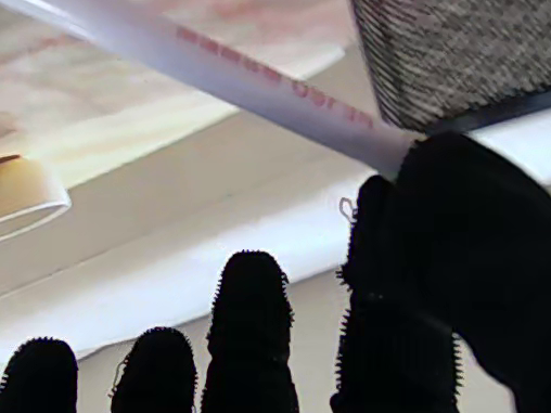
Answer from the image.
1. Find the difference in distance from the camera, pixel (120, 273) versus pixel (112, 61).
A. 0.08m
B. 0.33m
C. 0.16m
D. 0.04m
A
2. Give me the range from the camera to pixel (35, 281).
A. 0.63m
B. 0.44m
B
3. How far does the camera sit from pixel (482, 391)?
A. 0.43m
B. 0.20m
A
